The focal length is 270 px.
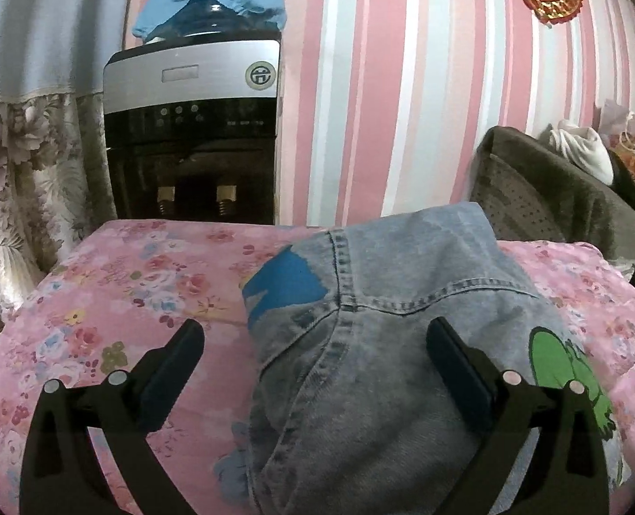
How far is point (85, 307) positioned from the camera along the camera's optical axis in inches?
7.49

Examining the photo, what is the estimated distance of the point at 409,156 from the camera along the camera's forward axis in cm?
78.1

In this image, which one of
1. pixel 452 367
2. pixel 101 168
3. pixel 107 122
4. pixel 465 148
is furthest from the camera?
pixel 465 148

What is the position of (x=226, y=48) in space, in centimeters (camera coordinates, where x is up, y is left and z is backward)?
(34.3, 15.0, -33.2)

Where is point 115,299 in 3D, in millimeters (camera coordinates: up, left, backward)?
(-43, 196, -210)

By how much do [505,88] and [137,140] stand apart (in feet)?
3.56

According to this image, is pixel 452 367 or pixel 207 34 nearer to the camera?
pixel 452 367

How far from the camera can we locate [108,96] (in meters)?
0.33

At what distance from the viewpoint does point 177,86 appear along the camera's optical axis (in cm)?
35.5

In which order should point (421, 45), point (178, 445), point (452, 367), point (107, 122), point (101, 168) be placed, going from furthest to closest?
point (421, 45), point (101, 168), point (107, 122), point (178, 445), point (452, 367)

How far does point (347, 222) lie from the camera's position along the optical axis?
0.90 metres

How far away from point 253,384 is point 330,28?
2.698 ft

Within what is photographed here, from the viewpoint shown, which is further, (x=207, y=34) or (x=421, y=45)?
(x=421, y=45)

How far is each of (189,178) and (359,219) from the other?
56.9 centimetres

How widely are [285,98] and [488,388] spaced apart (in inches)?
31.19

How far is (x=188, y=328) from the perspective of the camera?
95mm

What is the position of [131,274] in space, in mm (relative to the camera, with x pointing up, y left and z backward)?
(-21, 199, -244)

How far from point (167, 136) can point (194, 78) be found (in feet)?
0.39

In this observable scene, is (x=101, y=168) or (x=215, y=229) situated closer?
(x=215, y=229)

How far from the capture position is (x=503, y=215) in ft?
2.30

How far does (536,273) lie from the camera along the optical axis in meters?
0.31

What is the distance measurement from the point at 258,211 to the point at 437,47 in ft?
2.37

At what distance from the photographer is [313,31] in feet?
1.84
